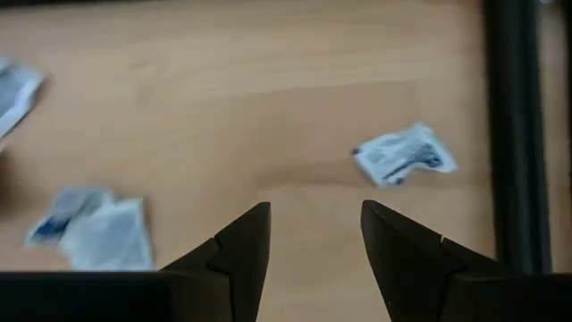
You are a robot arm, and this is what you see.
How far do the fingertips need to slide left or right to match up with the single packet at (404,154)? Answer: Right 6.6 centimeters.
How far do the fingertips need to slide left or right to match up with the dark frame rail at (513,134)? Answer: Right 13.5 centimeters.
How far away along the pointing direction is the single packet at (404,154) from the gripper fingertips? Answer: 8.3 centimeters.
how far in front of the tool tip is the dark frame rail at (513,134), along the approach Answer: 8.3 centimeters.
